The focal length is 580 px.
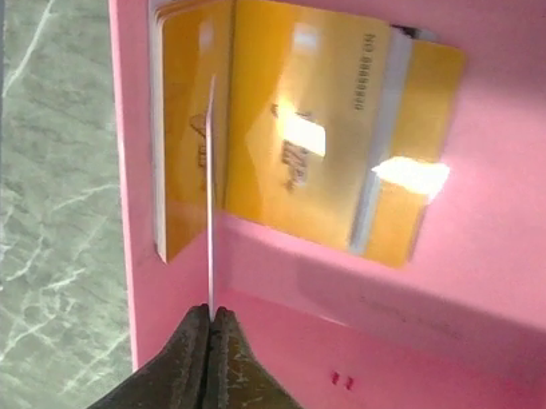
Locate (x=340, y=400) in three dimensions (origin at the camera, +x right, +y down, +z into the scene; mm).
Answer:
(27, 80, 232)

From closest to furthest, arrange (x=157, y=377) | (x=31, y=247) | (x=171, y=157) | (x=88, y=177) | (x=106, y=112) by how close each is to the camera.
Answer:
(x=157, y=377) → (x=171, y=157) → (x=106, y=112) → (x=88, y=177) → (x=31, y=247)

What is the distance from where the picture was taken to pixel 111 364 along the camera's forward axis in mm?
341

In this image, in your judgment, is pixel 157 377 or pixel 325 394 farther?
pixel 325 394

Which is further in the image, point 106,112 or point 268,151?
point 106,112

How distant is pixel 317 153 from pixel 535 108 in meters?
0.073

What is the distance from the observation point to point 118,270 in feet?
0.992

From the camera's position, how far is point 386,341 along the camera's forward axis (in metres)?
0.251

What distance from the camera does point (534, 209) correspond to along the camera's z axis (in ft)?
0.665

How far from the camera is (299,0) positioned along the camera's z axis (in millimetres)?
203

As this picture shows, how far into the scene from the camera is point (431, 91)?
197 mm

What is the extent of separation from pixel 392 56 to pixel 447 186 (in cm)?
5.0

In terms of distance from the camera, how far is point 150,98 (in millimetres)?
177

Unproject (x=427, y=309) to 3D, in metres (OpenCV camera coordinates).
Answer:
(0.063, 0.043, 0.236)

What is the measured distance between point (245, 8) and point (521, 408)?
7.24 inches

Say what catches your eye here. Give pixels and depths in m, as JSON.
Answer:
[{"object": "pink tray", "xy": [530, 100], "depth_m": 0.189}, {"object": "thin credit card", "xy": [212, 194], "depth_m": 0.232}]

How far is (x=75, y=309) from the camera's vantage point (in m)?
0.331
